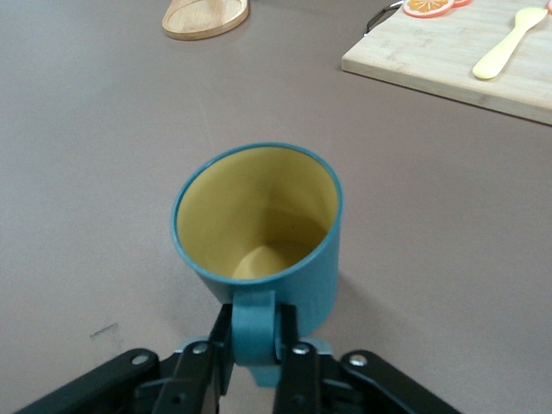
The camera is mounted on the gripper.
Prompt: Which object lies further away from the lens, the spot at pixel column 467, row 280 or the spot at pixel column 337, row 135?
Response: the spot at pixel column 337, row 135

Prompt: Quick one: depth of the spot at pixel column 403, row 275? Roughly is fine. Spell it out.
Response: twenty-two centimetres

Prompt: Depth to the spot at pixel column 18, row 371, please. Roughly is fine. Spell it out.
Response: twenty-two centimetres

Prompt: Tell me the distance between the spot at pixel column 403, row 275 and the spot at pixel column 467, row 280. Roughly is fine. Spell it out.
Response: four centimetres

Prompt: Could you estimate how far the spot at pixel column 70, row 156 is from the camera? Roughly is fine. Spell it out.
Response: thirty-six centimetres

